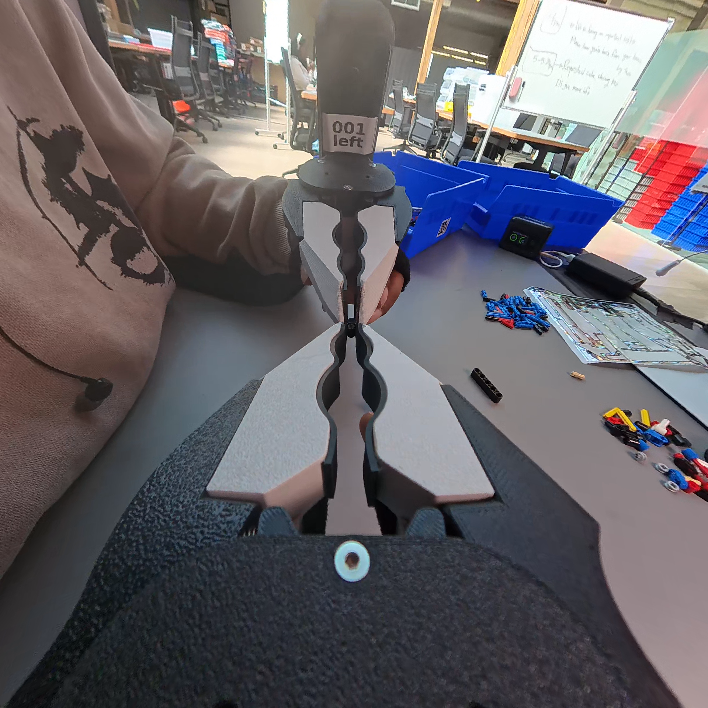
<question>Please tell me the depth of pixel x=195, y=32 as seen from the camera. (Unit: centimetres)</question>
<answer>462.6</answer>
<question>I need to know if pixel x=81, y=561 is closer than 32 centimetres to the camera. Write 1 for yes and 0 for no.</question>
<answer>1</answer>
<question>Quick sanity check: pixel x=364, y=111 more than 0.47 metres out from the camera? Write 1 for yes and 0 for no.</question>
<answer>0</answer>
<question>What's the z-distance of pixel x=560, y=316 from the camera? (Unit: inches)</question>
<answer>16.0</answer>
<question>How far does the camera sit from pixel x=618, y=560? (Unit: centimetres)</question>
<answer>19.0</answer>
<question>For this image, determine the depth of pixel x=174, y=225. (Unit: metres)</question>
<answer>0.323</answer>
